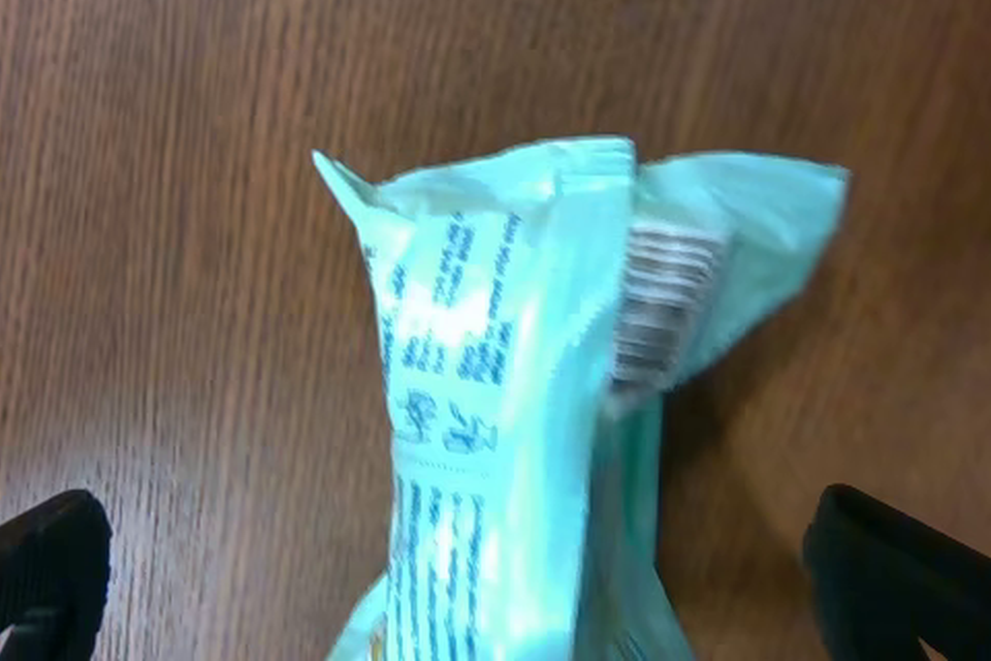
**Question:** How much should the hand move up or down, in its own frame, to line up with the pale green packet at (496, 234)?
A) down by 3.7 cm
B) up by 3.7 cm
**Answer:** B

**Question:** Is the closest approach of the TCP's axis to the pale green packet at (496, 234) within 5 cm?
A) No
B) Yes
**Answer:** B

